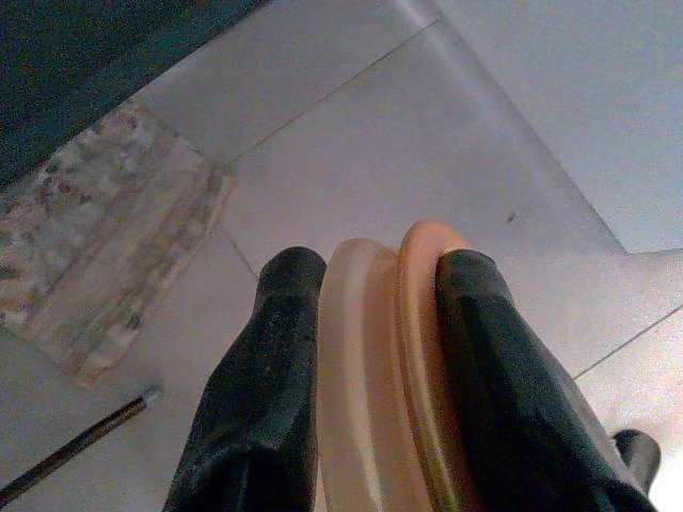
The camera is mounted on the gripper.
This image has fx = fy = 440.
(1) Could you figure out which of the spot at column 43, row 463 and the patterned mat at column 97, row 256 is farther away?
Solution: the patterned mat at column 97, row 256
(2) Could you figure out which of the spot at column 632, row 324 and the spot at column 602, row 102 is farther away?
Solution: the spot at column 632, row 324
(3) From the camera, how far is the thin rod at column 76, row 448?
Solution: 0.611 meters
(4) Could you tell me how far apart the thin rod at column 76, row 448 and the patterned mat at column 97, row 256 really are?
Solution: 0.290 meters
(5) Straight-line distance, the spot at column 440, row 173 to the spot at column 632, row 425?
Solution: 0.466 meters
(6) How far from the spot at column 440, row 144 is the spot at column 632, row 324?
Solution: 0.394 meters
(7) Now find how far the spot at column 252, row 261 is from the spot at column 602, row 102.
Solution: 0.525 meters
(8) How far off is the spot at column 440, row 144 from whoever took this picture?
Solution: 0.691 meters
